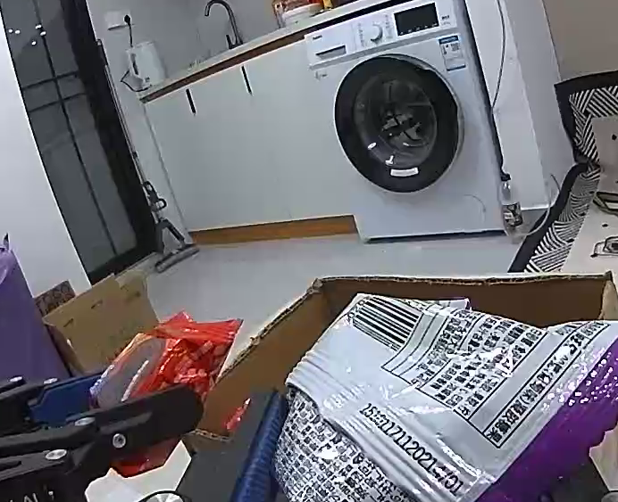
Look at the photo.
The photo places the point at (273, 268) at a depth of 2.91 metres.
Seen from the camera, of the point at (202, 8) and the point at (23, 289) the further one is the point at (202, 8).
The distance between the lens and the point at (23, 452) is 0.14 metres.
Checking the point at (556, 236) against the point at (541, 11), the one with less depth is the point at (556, 236).
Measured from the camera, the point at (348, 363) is 0.11 metres away.
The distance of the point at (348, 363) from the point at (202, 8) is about 4.10 metres.
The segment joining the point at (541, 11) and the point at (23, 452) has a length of 2.99 metres.
